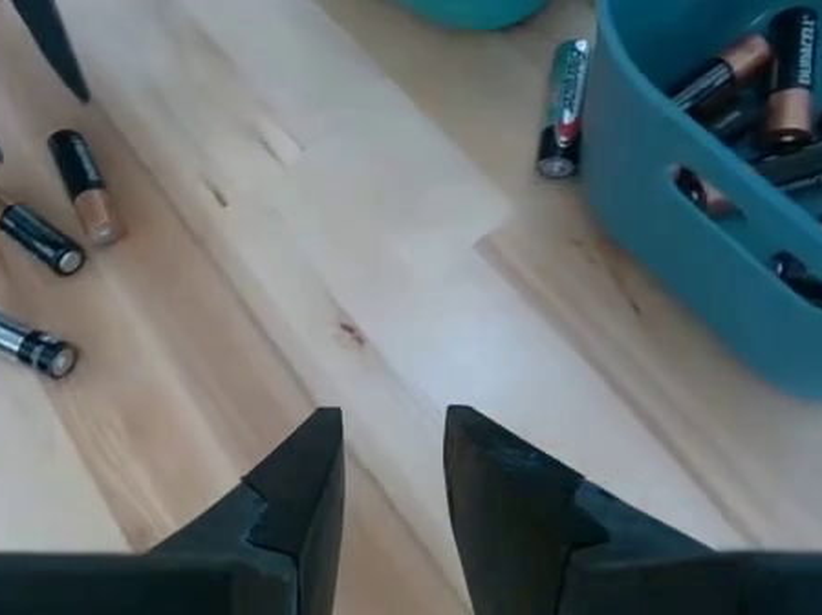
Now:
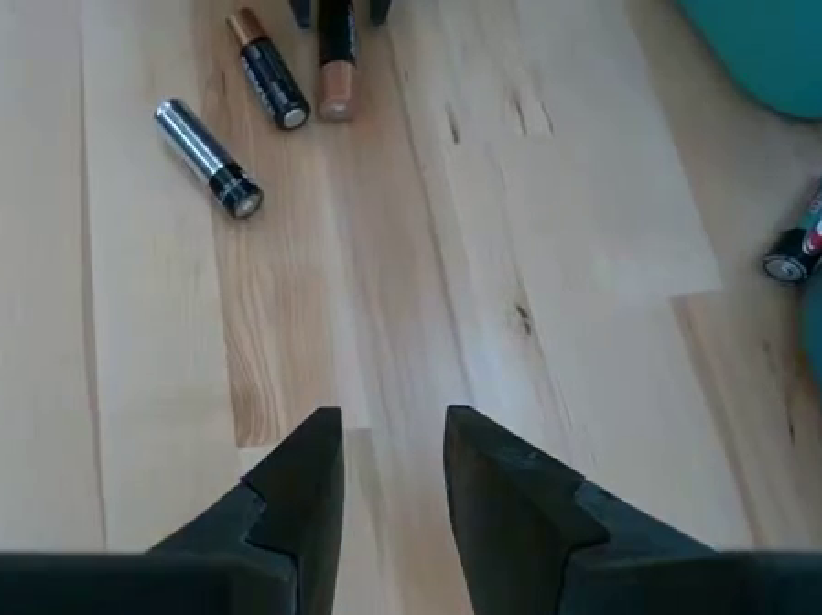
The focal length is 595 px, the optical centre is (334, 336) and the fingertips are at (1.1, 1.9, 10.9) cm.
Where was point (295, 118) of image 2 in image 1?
[71, 260]
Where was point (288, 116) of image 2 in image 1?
[62, 262]
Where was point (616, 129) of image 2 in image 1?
[359, 118]
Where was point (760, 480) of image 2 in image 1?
[629, 371]
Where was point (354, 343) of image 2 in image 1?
[212, 435]
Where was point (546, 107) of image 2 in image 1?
[290, 132]
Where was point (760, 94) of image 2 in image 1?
[469, 23]
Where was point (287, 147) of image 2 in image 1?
[78, 288]
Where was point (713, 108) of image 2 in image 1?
[434, 54]
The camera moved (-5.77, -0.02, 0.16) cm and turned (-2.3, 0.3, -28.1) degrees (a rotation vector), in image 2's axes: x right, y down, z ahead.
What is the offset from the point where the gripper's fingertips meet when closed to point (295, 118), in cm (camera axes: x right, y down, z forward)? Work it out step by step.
Match in image 1: (71, 260)
Lens distortion: small
Without the rotation = (71, 260) rotated by (2.3, -0.3, 28.1) degrees = (138, 119)
Parallax in x = 138 − 295 = -157 px
Pixels from centre = 138 − 334 = -196 px
Depth = (focal length × move right − pixels from centre × move ahead) / parallax = (595 × (-5.77) − (-196) × 0.16) / (-157) = (-3433.15 − (-31.36)) / (-157) = -3401.79 / (-157) = 21.7 cm
Right of the camera = (x − centre x) × depth / focal length = (295 − 334) × 21.7 / 595 = -1.4 cm
Down from the camera = (y − centre y) × depth / focal length = (118 − 336) × 21.7 / 595 = -8.0 cm
From the fingertips = (right, down, depth) − fingertips = (-1.4, -8.0, 21.7) − (1.1, 1.9, 10.9) = (-2.5, -9.9, 10.8) cm
If I closed now, would that point be between the fingertips? no
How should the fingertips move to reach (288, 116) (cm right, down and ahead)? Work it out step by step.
Match in image 1: (62, 262)
Lens distortion: small
Without the rotation = (62, 262) rotated by (2.3, -0.3, 28.1) degrees = (129, 116)
Parallax in x = 129 − 288 = -159 px
Pixels from centre = 129 − 334 = -205 px
Depth = (focal length × move right − pixels from centre × move ahead) / parallax = (595 × (-5.77) − (-205) × 0.16) / (-159) = (-3433.15 − (-32.8)) / (-159) = -3400.35 / (-159) = 21.4 cm
Right of the camera = (x − centre x) × depth / focal length = (288 − 334) × 21.4 / 595 = -1.7 cm
Down from the camera = (y − centre y) × depth / focal length = (116 − 336) × 21.4 / 595 = -7.9 cm
From the fingertips = (right, down, depth) − fingertips = (-1.7, -7.9, 21.4) − (1.1, 1.9, 10.9) = (-2.8, -9.8, 10.5) cm
If I closed now, would that point be between the fingertips? no
